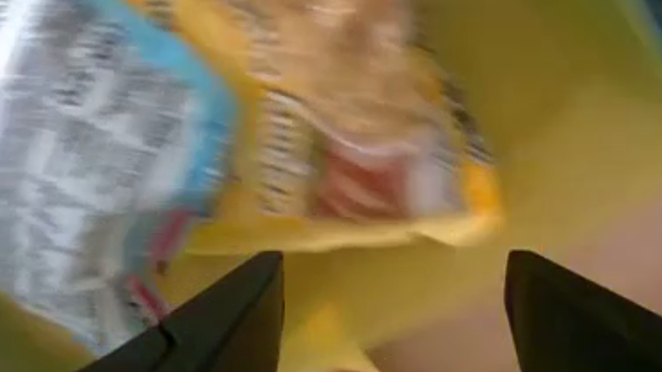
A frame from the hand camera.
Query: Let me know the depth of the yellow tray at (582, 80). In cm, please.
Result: About 20.0 centimetres
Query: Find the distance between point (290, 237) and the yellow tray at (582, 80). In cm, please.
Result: About 11.6 centimetres
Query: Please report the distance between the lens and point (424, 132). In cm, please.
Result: About 17.1 centimetres
